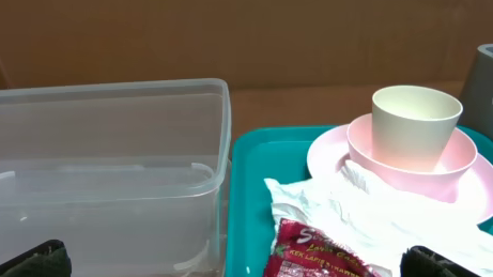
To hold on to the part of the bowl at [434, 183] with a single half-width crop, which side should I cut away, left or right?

Left.

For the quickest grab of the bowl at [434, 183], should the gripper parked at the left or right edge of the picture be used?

Right.

